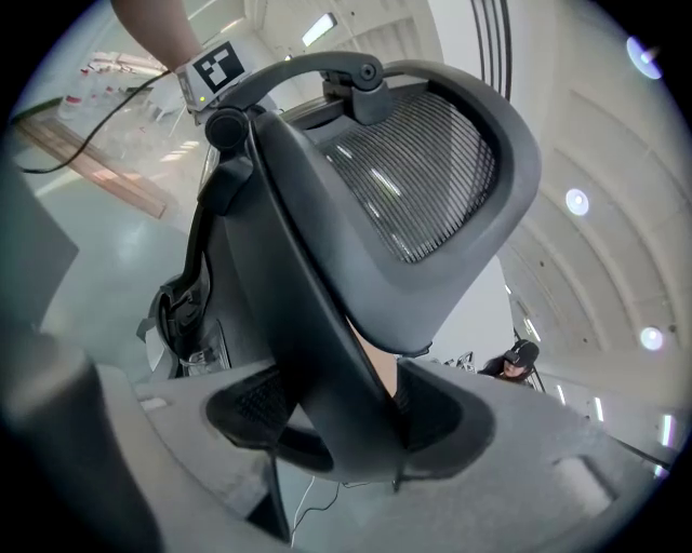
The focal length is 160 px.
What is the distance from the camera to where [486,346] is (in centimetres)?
254.1
